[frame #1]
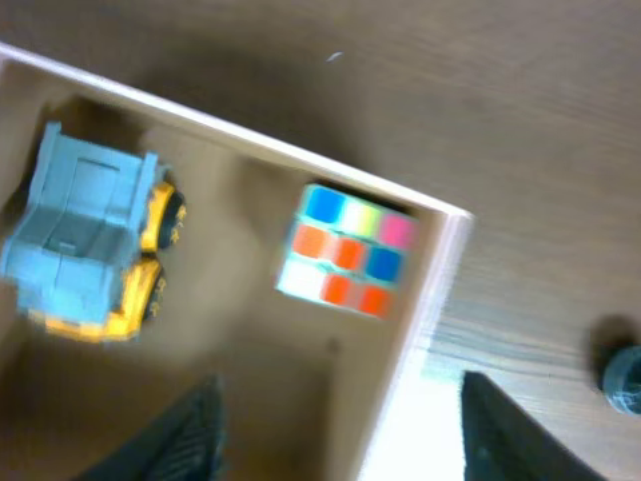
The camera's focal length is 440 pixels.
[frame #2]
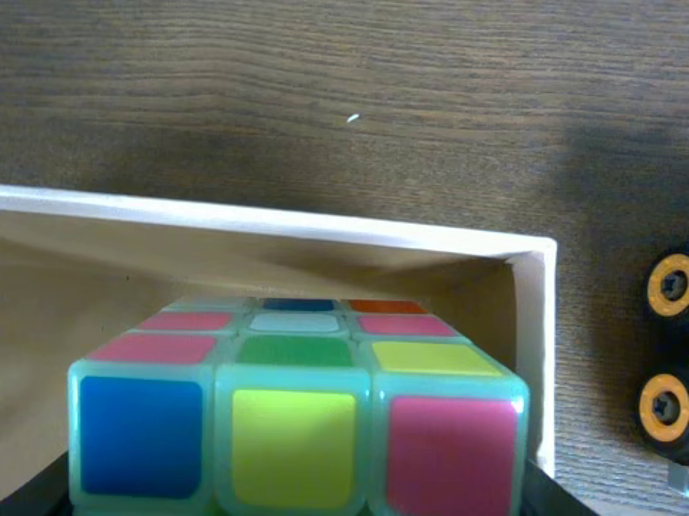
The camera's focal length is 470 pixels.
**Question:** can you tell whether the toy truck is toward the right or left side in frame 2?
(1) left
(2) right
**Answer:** (2)

